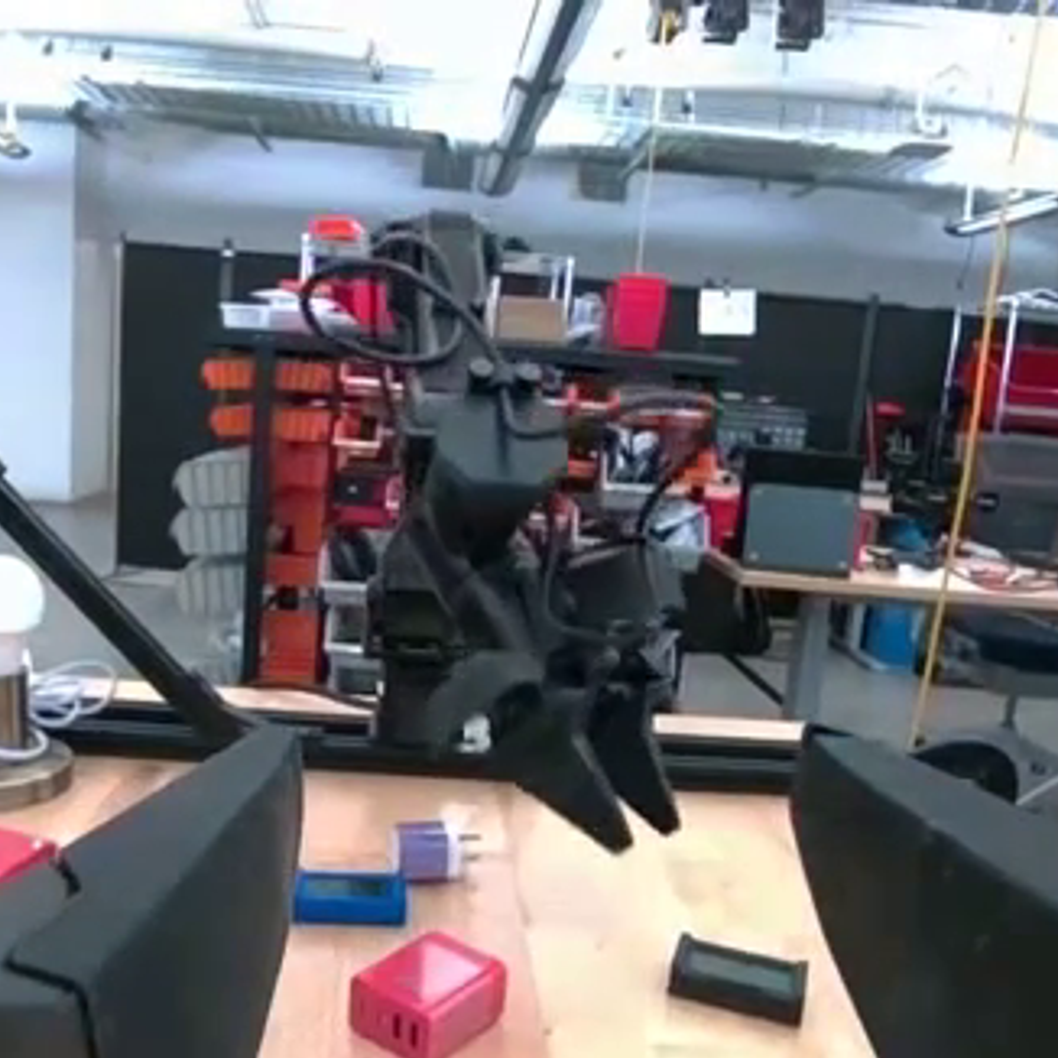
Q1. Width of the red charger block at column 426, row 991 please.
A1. Roughly 0.058 m.

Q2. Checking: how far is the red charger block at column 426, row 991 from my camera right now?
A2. Somewhere near 0.443 m.

